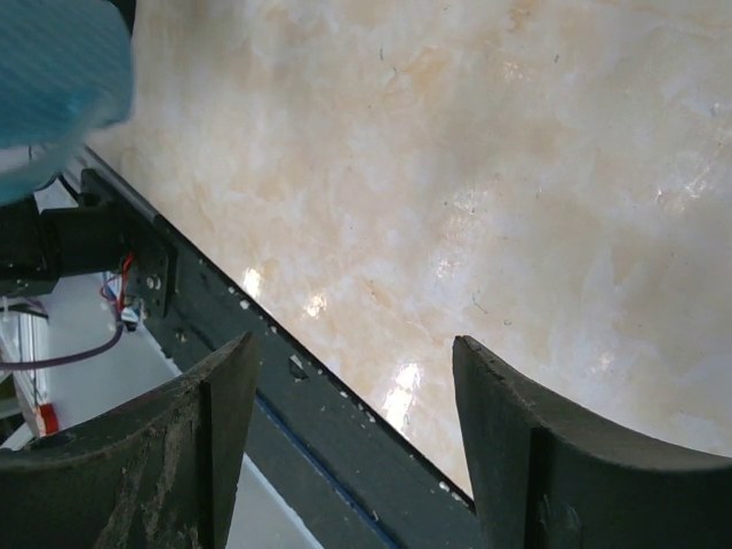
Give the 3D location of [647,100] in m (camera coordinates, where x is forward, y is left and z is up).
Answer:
(0.164, -0.094, 0.058)

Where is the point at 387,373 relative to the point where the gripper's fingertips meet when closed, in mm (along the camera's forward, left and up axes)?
(121, -15, -32)

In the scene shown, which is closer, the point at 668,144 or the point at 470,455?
the point at 470,455

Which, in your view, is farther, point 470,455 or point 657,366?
point 657,366

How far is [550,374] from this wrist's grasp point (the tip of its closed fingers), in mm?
100

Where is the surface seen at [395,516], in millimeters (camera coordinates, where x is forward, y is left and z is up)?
(281, -17, -139)

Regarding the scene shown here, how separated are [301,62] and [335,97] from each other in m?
0.034

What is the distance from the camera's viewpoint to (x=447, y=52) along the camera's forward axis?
213 mm

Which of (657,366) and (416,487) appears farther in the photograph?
(416,487)

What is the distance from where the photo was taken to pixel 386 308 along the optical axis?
0.263m

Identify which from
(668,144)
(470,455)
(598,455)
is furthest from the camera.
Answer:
(668,144)

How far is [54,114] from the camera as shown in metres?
0.207

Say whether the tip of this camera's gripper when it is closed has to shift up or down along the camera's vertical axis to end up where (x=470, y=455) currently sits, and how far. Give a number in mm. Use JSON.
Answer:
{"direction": "down", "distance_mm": 24}

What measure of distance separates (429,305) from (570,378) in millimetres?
72

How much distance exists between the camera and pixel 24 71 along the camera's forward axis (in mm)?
196

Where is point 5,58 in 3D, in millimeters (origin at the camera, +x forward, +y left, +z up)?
(191, 140, 84)

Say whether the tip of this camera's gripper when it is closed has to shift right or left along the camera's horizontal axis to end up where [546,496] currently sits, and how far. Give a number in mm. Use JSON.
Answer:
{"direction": "right", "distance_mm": 31}

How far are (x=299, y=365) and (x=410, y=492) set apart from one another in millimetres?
105

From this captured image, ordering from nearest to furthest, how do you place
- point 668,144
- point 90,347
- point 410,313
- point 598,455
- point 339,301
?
point 598,455
point 668,144
point 410,313
point 339,301
point 90,347

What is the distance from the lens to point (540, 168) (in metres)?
0.193

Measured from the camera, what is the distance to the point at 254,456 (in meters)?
0.372

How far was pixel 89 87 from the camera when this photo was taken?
0.714ft

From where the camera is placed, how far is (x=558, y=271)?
195 mm

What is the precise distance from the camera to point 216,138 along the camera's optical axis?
13.74 inches

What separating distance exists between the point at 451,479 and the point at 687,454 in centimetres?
20.3

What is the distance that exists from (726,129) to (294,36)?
0.216 m
